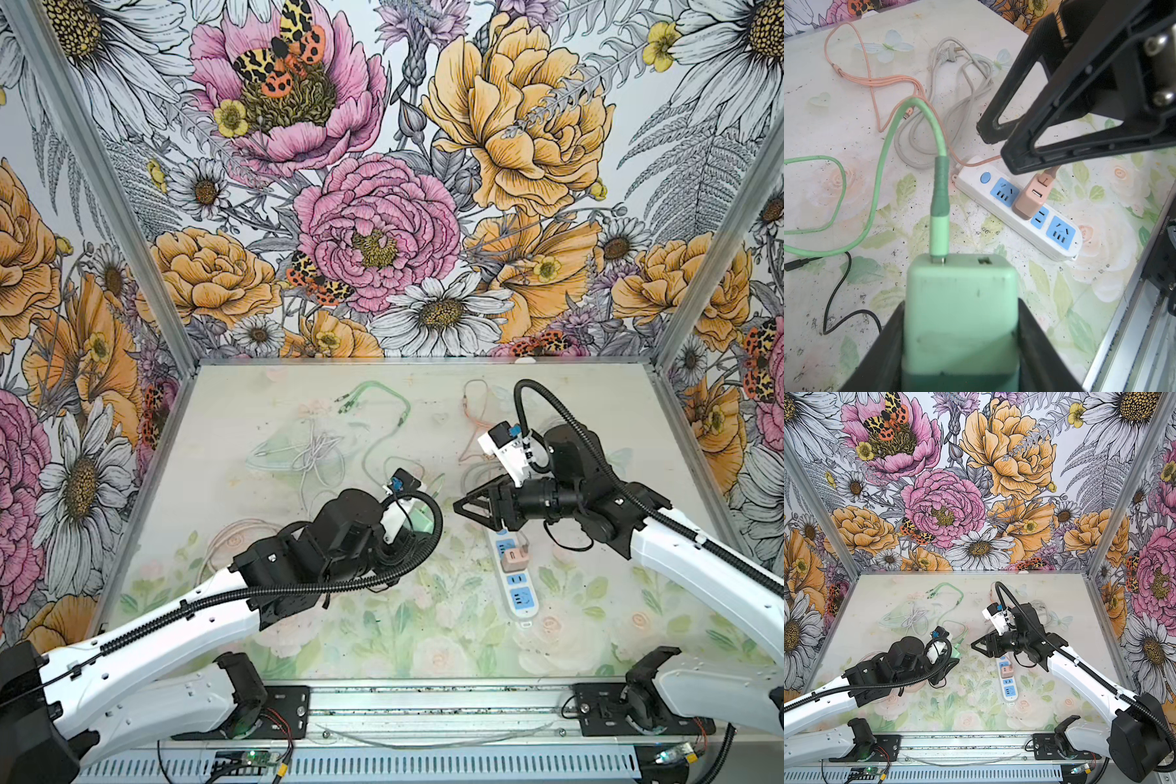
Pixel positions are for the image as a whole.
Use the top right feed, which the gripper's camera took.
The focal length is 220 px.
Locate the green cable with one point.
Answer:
(792,249)

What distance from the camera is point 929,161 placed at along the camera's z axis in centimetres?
34.7

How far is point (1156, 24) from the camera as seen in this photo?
8.0 centimetres

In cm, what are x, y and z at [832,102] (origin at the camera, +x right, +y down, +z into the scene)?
(-25.6, -15.1, 35.5)

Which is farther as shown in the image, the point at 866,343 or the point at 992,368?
the point at 866,343

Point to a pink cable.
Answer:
(875,82)

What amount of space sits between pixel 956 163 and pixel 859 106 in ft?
0.64

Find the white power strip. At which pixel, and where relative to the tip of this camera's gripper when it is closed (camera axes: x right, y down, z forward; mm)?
(971, 180), offset (-5, -70, 220)

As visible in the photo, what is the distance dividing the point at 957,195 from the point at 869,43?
0.38 metres

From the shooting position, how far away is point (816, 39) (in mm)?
412

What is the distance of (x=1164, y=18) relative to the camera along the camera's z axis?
7.9 centimetres

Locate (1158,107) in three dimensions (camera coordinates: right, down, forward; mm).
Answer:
(74, -35, 98)

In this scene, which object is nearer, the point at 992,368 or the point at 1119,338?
the point at 992,368

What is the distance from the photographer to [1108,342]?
0.966 feet

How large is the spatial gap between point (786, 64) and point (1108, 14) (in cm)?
52.1

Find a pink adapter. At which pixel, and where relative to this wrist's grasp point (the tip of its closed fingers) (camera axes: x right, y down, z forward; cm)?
(1030, 198), offset (6.8, -4.5, 17.5)

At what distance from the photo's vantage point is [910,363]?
7.3 centimetres

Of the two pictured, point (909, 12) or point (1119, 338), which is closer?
point (1119, 338)

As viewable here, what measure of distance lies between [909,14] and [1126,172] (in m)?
0.59

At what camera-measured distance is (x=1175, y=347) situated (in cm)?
30.9

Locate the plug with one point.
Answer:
[961,278]

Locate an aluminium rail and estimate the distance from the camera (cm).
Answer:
(1131, 322), 31.2 cm

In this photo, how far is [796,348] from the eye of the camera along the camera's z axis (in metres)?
0.21
